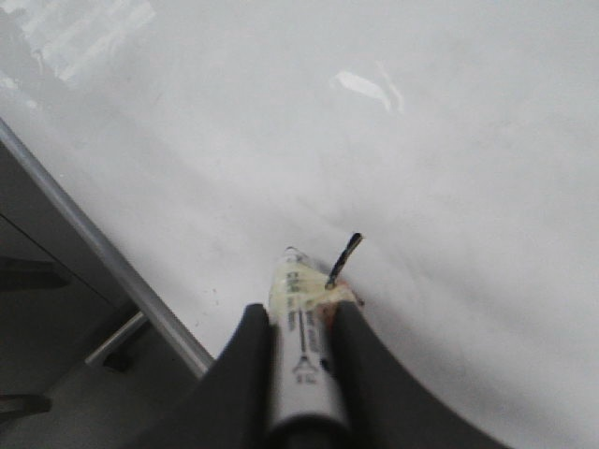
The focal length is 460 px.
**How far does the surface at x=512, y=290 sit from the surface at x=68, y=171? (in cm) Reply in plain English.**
The surface at x=68, y=171 and the surface at x=512, y=290 sit about 36.8 cm from each other.

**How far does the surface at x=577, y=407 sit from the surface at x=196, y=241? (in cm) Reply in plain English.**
The surface at x=196, y=241 and the surface at x=577, y=407 sit about 21.6 cm from each other.

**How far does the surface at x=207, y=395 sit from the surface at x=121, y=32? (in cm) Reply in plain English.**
The surface at x=121, y=32 and the surface at x=207, y=395 sit about 32.1 cm from each other.

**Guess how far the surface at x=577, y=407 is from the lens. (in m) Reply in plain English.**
In this image, the depth of the surface at x=577, y=407 is roughly 0.167 m.

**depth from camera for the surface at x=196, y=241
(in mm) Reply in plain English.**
In camera coordinates, the surface at x=196, y=241 has a depth of 293 mm.

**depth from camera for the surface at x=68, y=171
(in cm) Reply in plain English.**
The camera sees the surface at x=68, y=171 at a depth of 40.1 cm.

